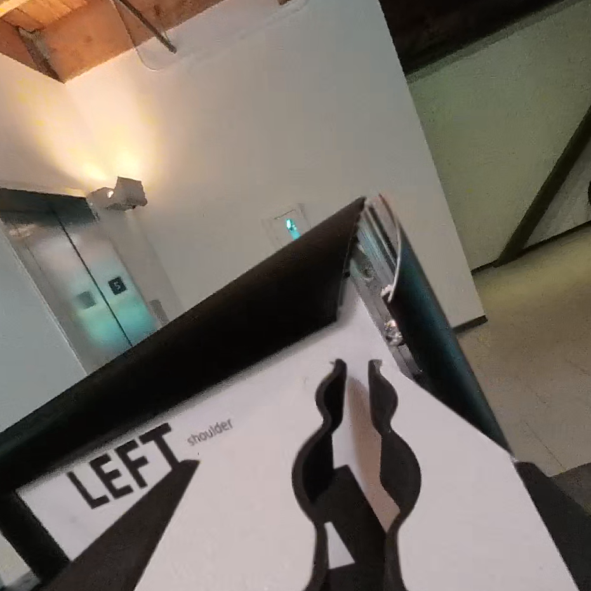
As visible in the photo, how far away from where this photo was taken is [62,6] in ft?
15.329

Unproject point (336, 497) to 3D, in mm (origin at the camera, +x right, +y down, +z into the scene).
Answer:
(14, 71, 164)

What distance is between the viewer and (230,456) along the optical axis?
93mm

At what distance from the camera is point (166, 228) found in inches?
193.07

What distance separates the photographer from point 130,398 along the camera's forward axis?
185 millimetres

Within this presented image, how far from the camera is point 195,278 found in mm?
4920

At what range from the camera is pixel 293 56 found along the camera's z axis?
4.609 metres

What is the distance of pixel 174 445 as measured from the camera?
18.3cm

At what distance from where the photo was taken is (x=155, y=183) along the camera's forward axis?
487.1 centimetres

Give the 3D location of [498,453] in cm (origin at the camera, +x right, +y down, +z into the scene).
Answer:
(3.8, 3.0, 8.8)

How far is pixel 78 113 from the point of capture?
4839 mm
